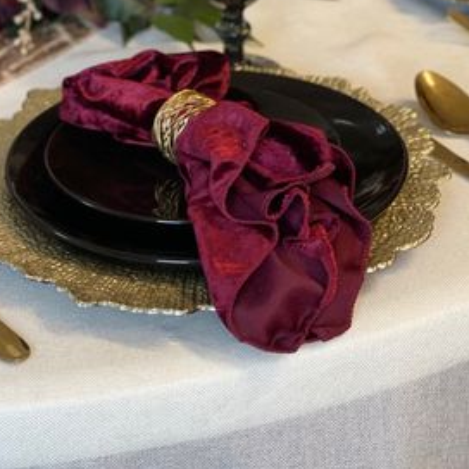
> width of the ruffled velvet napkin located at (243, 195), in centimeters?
10.1 centimeters, roughly.
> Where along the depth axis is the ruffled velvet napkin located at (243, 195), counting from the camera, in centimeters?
I'd estimate 136.4 centimeters.
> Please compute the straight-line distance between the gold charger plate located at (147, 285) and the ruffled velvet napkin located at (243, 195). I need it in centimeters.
My estimate is 8.7 centimeters.
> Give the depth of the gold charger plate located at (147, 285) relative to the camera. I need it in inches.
It's about 54.4 inches away.
